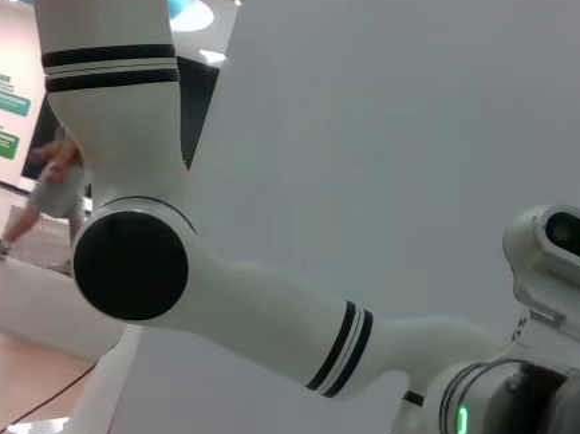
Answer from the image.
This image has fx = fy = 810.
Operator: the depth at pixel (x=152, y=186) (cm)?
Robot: 46.4 centimetres
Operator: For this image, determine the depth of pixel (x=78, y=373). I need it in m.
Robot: 3.160 metres
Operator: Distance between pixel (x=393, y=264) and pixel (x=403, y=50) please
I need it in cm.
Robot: 19.3 centimetres
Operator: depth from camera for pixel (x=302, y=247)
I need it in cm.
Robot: 74.5 centimetres
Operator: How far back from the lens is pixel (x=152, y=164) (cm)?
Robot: 46.1 centimetres
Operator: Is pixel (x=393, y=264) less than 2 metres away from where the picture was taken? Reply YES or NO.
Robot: YES
